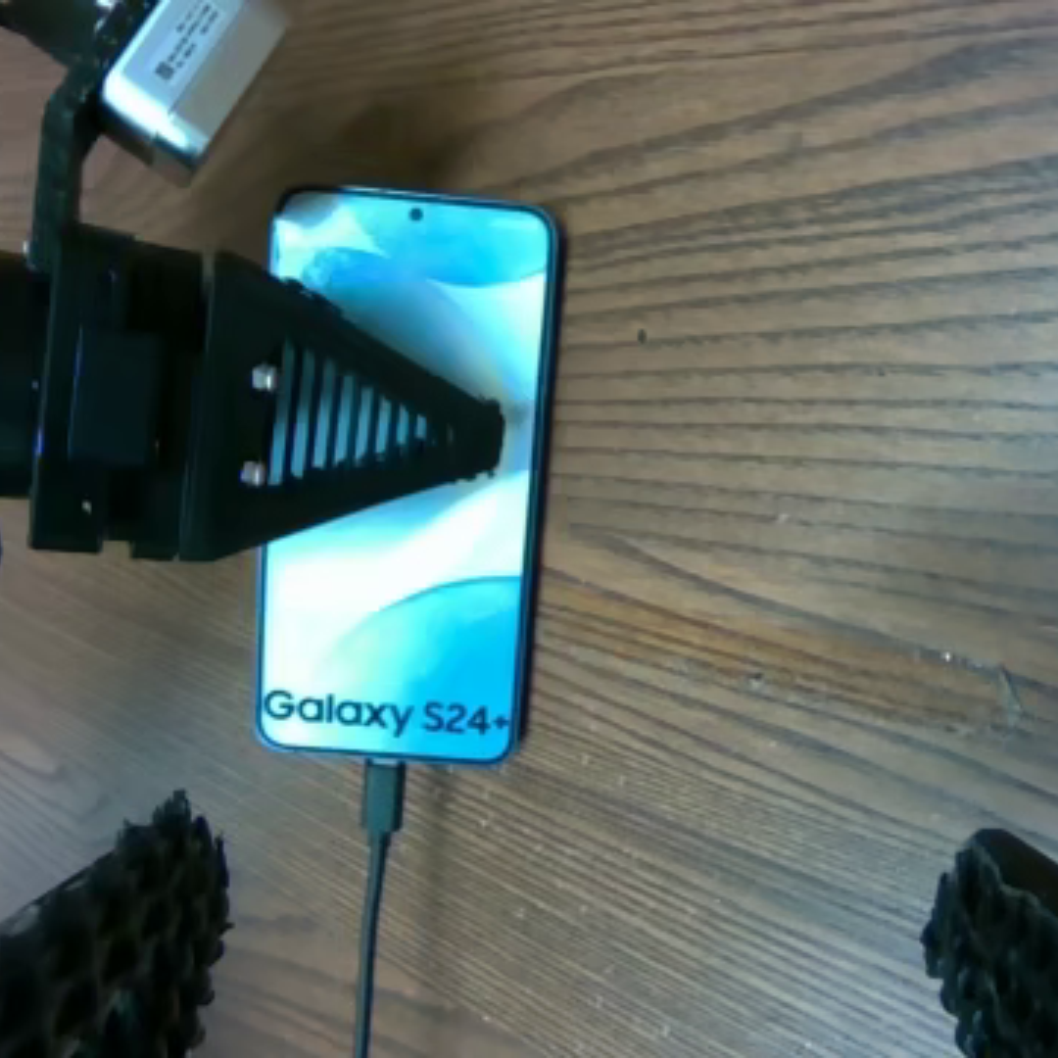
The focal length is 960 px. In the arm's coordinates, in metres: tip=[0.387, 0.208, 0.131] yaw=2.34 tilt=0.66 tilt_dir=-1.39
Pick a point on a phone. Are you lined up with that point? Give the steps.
Phone: at (401, 583)
Spot straight below the gripper: (948, 638)
Error right in the picture ~ -0.141 m
Error up in the picture ~ 0.003 m
Picture right, in the arm's axes = (cos(yaw), sin(yaw)) = (cos(2.34), sin(2.34)) = (-0.696, 0.718)
Picture up, in the arm's axes = (-sin(yaw), cos(yaw)) = (-0.718, -0.696)
Move = error right * picture right + error up * picture up = -0.141 * (-0.696, 0.718) + 0.003 * (-0.718, -0.696) = (0.096, -0.103) m
Goal = tip + move = (0.387, 0.208) + (0.096, -0.103) = (0.483, 0.105) m
Length of the move = sqrt(0.096**2 + (-0.103)**2) = 0.141 m
Lined up (within 0.02 m)? 0.141 >= 0.02, so no
